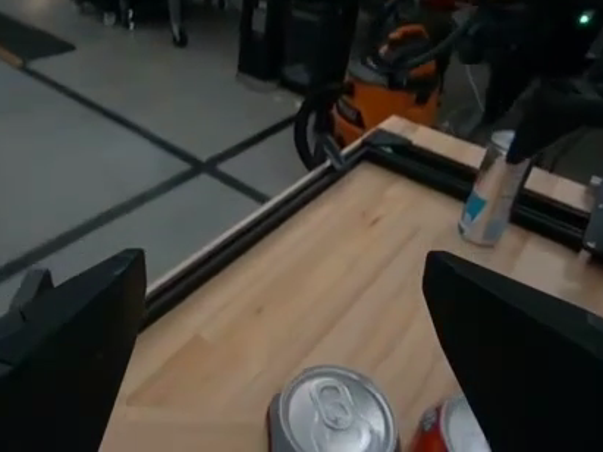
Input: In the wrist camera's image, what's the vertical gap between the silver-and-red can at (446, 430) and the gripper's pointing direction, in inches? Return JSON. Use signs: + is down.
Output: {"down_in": 4.8}
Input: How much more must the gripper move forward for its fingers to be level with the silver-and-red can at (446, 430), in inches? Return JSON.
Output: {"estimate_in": 2.7}
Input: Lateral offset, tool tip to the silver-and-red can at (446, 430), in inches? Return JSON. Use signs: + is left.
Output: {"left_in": -3.2}
